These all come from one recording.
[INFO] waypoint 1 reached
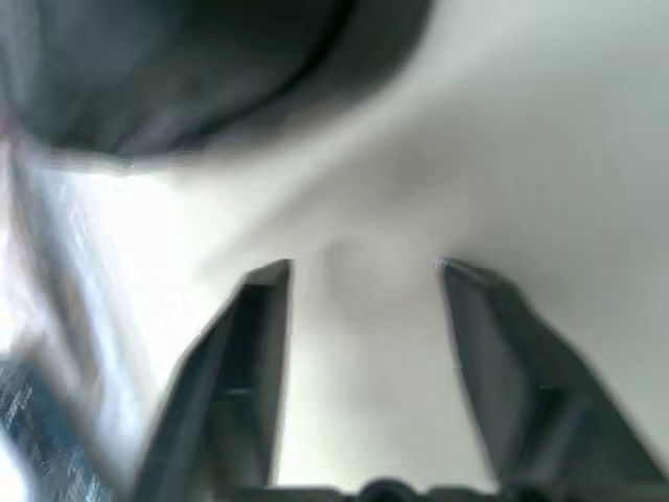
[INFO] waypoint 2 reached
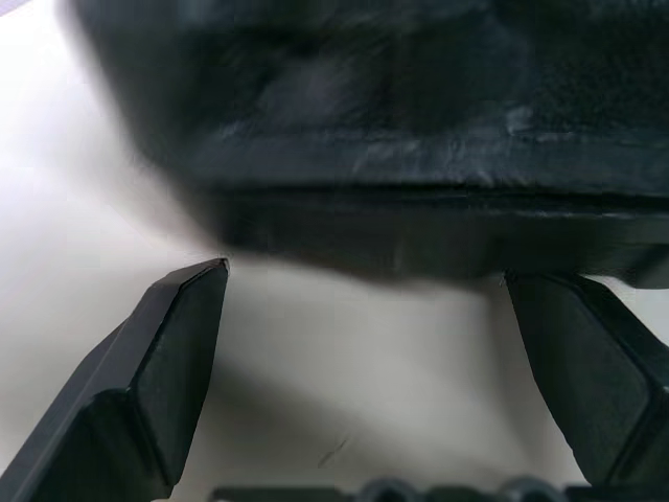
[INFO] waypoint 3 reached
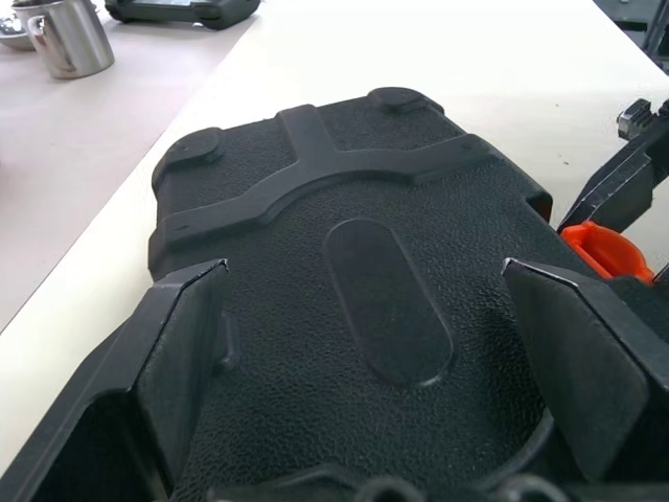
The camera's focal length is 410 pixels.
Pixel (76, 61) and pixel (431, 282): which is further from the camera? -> Pixel (76, 61)
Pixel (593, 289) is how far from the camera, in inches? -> 2.9 in
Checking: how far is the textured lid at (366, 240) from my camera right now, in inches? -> 5.1 in
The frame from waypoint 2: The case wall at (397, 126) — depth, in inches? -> 2.4 in
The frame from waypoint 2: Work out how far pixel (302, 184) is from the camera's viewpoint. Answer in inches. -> 2.7 in
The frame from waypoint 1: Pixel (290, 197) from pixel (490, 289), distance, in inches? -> 2.5 in
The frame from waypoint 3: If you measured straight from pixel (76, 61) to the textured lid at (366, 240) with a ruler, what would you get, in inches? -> 17.1 in
